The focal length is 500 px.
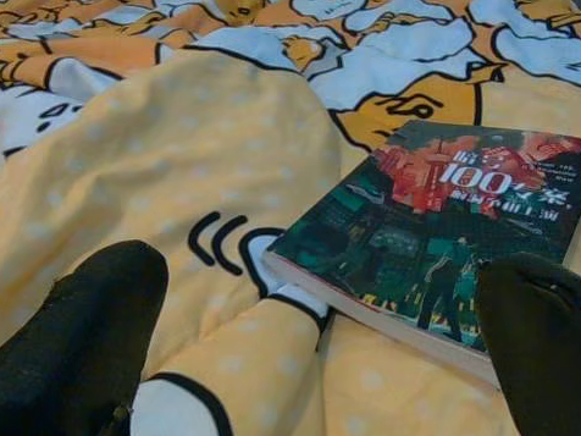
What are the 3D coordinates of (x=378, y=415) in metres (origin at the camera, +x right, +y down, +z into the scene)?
(0.039, 0.087, 0.218)

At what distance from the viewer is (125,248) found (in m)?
0.095

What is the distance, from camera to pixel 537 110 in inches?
15.57

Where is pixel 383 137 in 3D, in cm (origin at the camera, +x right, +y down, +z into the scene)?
(7.3, -6.3, 39.5)

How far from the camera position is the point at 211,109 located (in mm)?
347

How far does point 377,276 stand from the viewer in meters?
0.265

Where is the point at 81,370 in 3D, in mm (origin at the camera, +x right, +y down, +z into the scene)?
(-27, 20, 64)

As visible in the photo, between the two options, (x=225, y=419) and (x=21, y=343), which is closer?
(x=21, y=343)

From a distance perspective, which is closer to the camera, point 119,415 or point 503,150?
point 119,415

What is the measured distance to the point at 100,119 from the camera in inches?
12.53

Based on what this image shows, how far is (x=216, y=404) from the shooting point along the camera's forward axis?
20.1 cm

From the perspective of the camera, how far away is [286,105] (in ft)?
1.212

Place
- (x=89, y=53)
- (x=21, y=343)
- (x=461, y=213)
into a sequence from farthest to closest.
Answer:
(x=89, y=53), (x=461, y=213), (x=21, y=343)

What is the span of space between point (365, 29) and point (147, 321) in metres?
0.557

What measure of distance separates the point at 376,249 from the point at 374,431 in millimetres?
102

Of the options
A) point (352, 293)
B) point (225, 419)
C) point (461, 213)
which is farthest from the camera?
point (461, 213)

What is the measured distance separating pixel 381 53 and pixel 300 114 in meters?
0.194

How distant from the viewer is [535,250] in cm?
26.9

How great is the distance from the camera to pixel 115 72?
16.62 inches

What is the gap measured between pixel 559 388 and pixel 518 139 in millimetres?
315

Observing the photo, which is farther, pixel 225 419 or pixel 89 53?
pixel 89 53

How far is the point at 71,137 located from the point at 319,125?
0.171m

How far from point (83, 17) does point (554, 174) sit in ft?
2.276
